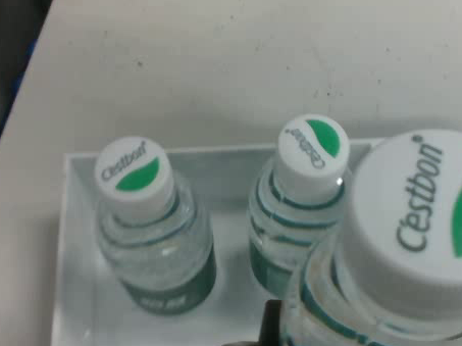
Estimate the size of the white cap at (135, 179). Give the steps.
Physical span ≈ 3.9 cm
Edge pixels: (121, 138), (149, 221)
Apparent span = √((149 − 121)² + (221 − 138)²) = 88 px
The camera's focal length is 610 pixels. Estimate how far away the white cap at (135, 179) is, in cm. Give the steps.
Distance from the camera = focal length × physical span / apparent span = 610 × 3.9 / 88 = 27.0 cm
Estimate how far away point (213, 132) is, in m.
0.490
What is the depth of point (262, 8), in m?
0.536
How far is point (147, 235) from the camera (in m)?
0.297
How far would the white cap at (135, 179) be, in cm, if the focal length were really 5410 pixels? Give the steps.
Distance from the camera = focal length × physical span / apparent span = 5410 × 3.9 / 88 = 239.8 cm
